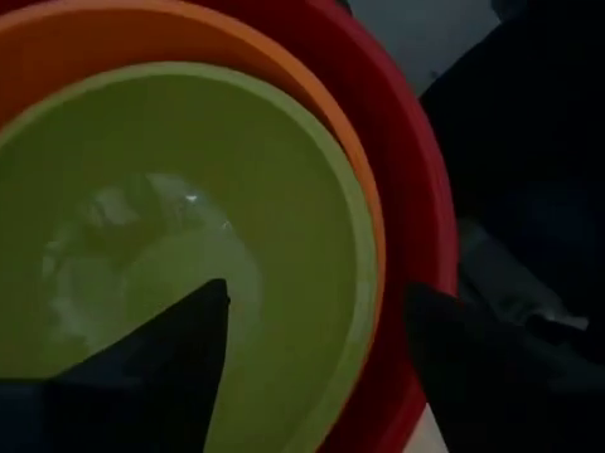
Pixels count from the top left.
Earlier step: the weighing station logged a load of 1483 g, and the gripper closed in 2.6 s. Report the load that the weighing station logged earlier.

The weighing station logged a load of 1483 g.

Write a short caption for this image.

Nested colourful bowls beneath a gripper

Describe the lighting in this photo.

Very dim and shadowy

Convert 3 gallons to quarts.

12 quarts

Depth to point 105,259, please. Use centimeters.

19.6 centimeters

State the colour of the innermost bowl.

The innermost bowl is yellowish green.

